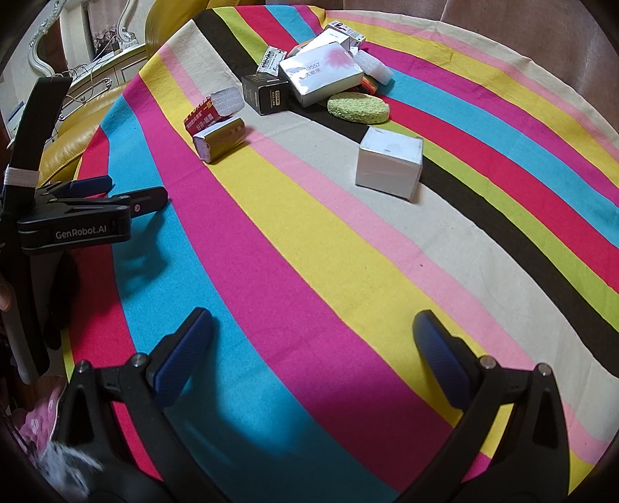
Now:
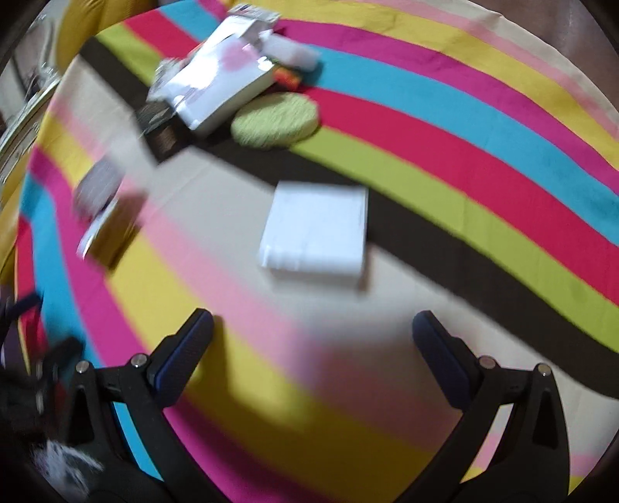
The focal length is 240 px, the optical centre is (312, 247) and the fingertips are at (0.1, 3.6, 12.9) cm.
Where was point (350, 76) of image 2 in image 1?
[413, 94]
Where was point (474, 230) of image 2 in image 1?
[492, 197]
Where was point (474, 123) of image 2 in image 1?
[500, 138]
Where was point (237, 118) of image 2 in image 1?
[331, 100]
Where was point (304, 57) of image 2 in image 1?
[383, 71]
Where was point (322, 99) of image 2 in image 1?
[391, 104]
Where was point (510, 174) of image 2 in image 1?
[525, 177]
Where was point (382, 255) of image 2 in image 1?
[427, 188]
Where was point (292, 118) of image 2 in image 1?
[373, 107]
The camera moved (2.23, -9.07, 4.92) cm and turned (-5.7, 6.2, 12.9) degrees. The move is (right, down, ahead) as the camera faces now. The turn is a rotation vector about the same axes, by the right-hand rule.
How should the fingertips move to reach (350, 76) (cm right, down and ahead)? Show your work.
Same point in image 1: (413, 94)
Lens distortion: too large to triangulate
Depth ~ 23.4 cm
Right of the camera ~ 4.7 cm
Down from the camera ~ -20.7 cm
Offset = (right, down, depth) - fingertips = (4.7, -20.7, 23.4) - (0.1, 3.6, 12.9) = (4.6, -24.3, 10.5) cm
If I closed now, would that point be between the fingertips? no
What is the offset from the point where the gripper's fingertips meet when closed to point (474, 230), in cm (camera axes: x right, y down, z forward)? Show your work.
Same point in image 1: (492, 197)
Lens distortion: too large to triangulate
Depth ~ 14.0 cm
Right of the camera ~ 11.4 cm
Down from the camera ~ -1.2 cm
Offset = (right, down, depth) - fingertips = (11.4, -1.2, 14.0) - (0.1, 3.6, 12.9) = (11.3, -4.8, 1.1) cm
If I closed now, would that point be between the fingertips? no
